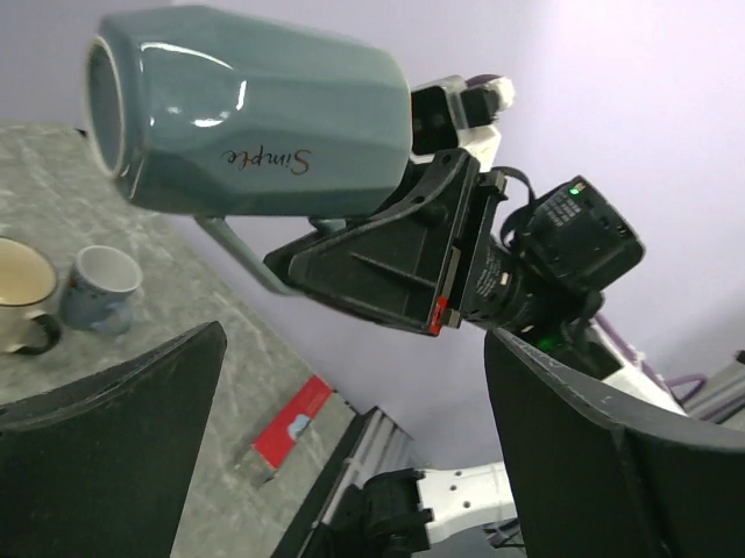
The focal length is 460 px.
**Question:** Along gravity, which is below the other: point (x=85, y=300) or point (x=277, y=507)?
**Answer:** point (x=277, y=507)

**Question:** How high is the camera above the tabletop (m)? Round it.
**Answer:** approx. 0.47 metres

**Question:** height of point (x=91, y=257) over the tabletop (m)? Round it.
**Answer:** approx. 0.08 metres

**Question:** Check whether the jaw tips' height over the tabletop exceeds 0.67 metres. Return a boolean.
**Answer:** false

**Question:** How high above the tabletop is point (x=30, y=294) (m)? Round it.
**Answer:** approx. 0.08 metres

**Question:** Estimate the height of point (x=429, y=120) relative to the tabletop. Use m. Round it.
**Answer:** approx. 0.45 metres

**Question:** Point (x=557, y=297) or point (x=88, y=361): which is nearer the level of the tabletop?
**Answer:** point (x=88, y=361)

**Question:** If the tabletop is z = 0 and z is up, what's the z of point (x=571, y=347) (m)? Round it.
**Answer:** approx. 0.41 metres

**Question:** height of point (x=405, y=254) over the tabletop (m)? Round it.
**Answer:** approx. 0.40 metres

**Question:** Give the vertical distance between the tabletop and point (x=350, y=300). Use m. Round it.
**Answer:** approx. 0.37 metres

